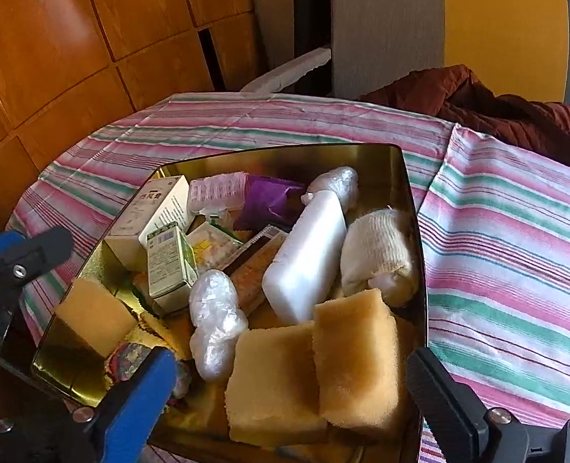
Checking: how far is the point at (x=116, y=290) from my camera right now, in centimeters?
Answer: 28.1 centimeters.
Checking: how far is the point at (x=496, y=108) from my camera right now, in centimeters?
Answer: 44.0 centimeters.
Checking: how far is the point at (x=284, y=51) from my camera right now, in centimeters?
Answer: 130.5 centimeters.
Checking: how far is the point at (x=500, y=349) from my camera right now, in centimeters?
Answer: 17.0 centimeters.
Checking: how far is the point at (x=425, y=367) from my camera right now, in centimeters?
Answer: 8.9 centimeters.
